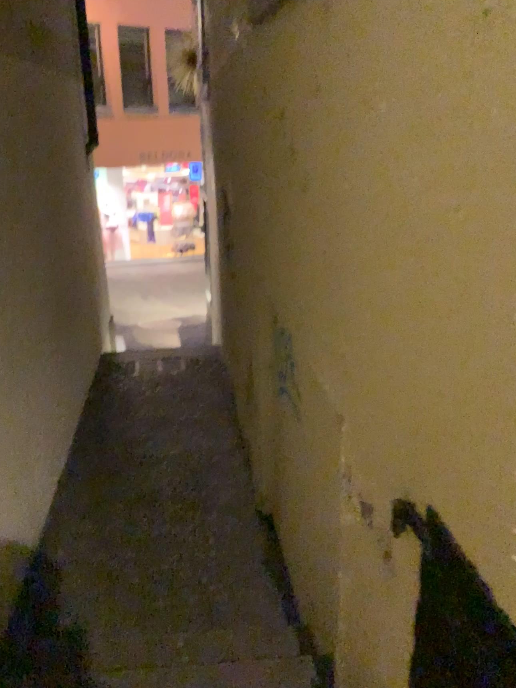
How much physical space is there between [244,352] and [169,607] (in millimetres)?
2222

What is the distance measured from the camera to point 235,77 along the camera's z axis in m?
3.47

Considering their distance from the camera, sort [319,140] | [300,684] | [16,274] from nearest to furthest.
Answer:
[319,140] → [300,684] → [16,274]

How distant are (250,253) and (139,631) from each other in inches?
82.7

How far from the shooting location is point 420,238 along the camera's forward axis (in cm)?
112

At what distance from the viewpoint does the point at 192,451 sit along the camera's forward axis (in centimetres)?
470

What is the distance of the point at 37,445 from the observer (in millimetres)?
3837

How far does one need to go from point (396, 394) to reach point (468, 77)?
2.09 ft

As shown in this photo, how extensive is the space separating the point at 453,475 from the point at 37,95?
4326mm

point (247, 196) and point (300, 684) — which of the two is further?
point (247, 196)

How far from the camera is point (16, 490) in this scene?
3.25 metres

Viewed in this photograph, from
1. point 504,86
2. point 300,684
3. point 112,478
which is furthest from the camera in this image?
point 112,478

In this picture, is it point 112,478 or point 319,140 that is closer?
point 319,140

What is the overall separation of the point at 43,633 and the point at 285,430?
1364 millimetres

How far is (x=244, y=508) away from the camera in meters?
3.92

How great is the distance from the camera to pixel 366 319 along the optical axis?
1.47 meters

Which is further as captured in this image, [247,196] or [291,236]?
[247,196]

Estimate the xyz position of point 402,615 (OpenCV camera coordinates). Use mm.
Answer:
(305, 574, 1352)

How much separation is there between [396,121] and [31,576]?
9.91 feet

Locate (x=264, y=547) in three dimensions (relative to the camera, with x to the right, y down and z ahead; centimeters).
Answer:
(4, 112, 354)

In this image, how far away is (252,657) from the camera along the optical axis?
235cm

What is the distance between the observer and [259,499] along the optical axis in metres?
3.87

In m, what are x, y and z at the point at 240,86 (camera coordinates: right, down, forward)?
(-0.09, -1.30, 3.24)
